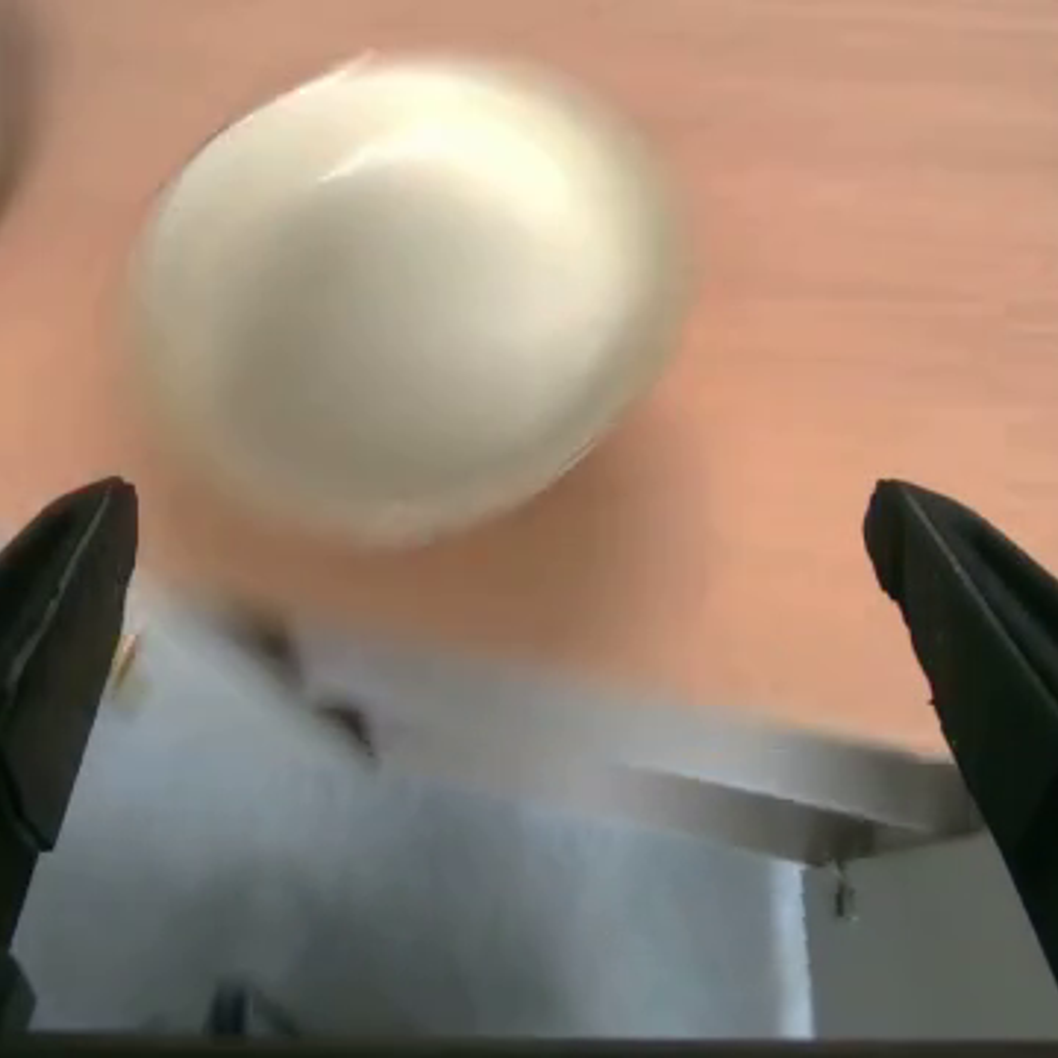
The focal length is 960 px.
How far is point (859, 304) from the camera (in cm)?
25.6
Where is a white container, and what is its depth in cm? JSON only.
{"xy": [412, 268], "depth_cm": 27.5}
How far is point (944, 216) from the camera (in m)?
0.261
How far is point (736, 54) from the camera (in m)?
0.287
